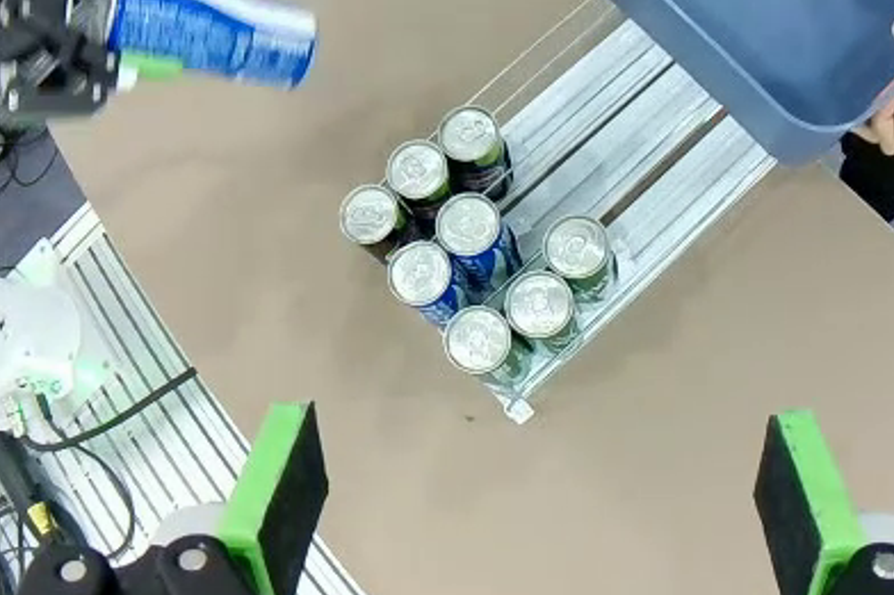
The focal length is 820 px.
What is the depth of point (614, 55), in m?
0.822
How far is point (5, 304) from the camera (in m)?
0.825
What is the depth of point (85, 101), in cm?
38.6
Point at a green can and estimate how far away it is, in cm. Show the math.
Location: (578, 245)
Opposite edges: (562, 277), (608, 233)
Apparent size = √((608 − 562)² + (277 − 233)²) = 64 px
True size ≈ 4.9 cm
Distance from the camera = focal length × true size ÷ apparent size = 820 × 4.9 ÷ 64 = 62.8 cm
